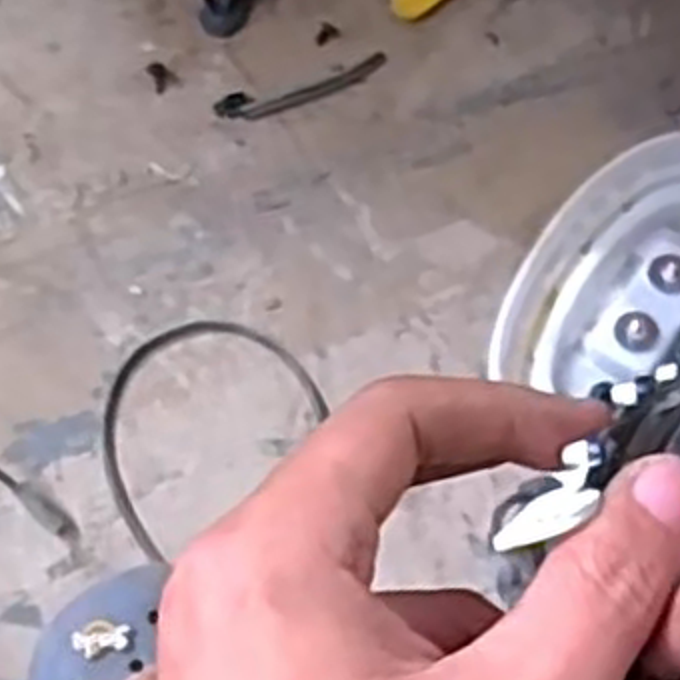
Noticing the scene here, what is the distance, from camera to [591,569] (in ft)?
0.69

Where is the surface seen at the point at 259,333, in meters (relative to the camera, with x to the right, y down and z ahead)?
(-0.049, -0.004, 0.813)

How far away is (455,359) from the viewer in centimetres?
80.1

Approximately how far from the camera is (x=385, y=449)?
226 millimetres

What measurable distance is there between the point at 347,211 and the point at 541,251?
0.424 ft

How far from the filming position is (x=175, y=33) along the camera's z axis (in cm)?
91.2

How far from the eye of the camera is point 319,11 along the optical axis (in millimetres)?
913

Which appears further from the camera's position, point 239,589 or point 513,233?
point 513,233

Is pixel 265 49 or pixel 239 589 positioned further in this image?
pixel 265 49

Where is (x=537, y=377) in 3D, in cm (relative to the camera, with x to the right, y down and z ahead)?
(11.6, 2.2, 77.3)

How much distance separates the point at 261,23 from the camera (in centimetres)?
91.2

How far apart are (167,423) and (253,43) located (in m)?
0.28

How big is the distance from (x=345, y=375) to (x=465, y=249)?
113 mm

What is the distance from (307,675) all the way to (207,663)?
1.6cm

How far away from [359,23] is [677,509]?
726 millimetres

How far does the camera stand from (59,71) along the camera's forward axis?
0.90 metres

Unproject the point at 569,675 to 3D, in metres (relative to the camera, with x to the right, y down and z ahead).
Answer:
(0.036, 0.052, 0.202)

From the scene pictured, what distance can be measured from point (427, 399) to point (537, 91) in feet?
2.24

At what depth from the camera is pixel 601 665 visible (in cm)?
20.4

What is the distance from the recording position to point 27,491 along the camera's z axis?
773mm
